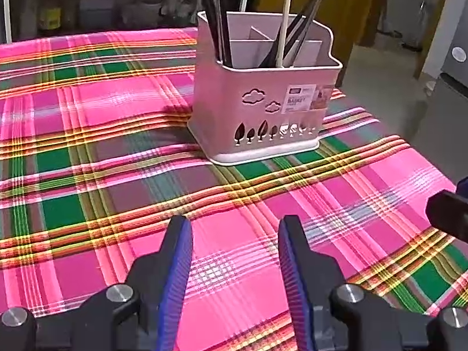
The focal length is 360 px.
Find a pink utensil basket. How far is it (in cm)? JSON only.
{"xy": [249, 114], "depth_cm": 36.2}
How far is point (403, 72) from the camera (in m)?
3.02
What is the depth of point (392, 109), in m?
2.30
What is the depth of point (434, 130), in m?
1.18
